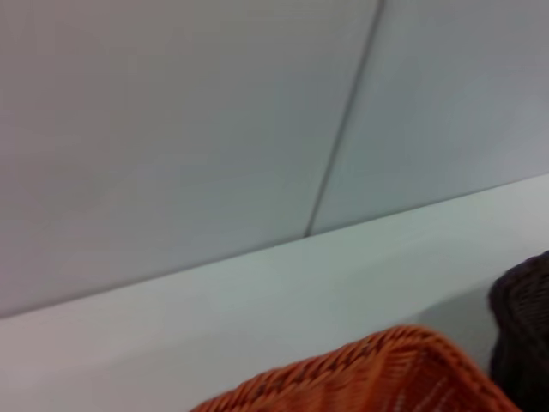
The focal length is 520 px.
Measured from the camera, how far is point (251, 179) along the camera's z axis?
0.43 m

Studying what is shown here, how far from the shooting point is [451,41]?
17.67 inches

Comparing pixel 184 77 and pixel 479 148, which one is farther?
pixel 479 148

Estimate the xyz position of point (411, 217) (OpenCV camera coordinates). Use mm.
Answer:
(162, 11, 596)

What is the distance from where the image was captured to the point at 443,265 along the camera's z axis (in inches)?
21.53

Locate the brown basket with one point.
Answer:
(524,334)

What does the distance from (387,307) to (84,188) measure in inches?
11.30

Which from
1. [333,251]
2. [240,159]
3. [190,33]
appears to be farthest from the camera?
[333,251]

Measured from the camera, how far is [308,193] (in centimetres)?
49.0

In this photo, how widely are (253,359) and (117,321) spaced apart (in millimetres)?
110

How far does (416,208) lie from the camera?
620 millimetres

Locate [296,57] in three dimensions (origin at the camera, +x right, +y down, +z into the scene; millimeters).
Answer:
(20, -107, 371)

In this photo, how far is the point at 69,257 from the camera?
391 millimetres

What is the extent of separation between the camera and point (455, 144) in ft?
1.87

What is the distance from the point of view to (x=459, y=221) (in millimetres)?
609

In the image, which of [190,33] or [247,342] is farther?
[247,342]

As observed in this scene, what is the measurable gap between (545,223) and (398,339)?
398 mm

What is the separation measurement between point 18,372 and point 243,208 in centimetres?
20.9
